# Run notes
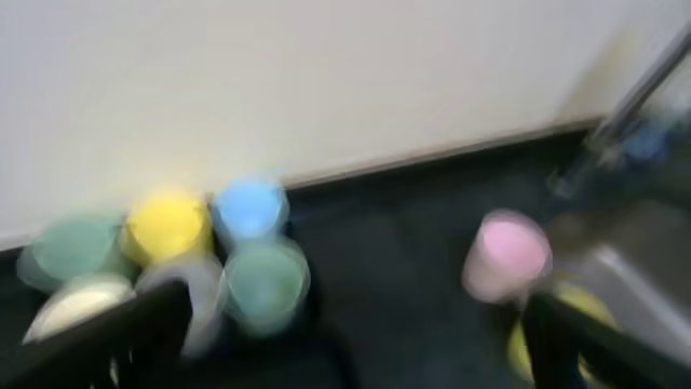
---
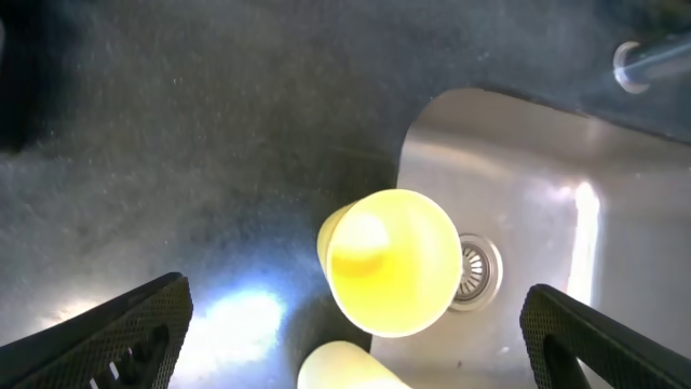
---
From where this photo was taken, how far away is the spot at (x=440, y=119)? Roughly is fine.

Relative to the camera, the spot at (x=440, y=119) sits at a depth of 30 cm.

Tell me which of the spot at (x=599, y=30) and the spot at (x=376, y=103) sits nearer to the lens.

Comparing the spot at (x=599, y=30) with the spot at (x=376, y=103), the nearer to the camera is the spot at (x=376, y=103).

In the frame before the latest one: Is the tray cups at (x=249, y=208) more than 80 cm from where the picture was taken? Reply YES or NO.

NO.

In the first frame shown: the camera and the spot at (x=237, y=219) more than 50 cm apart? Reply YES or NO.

NO.

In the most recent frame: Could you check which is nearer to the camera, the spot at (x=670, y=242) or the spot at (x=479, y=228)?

Between the spot at (x=670, y=242) and the spot at (x=479, y=228), the lens is nearest to the spot at (x=479, y=228).

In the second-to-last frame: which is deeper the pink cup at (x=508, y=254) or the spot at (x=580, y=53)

As for the pink cup at (x=508, y=254) and the spot at (x=580, y=53), the farther away is the spot at (x=580, y=53).

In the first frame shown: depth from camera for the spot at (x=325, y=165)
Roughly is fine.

The spot at (x=325, y=165) lies at roughly 46 cm from the camera.

